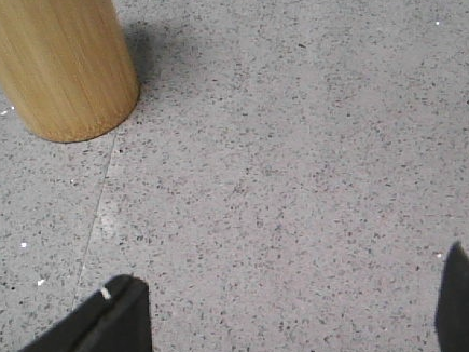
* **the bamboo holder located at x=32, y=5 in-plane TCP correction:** Left: 12.7 cm; up: 5.1 cm.
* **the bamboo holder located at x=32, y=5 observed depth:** 26.5 cm.
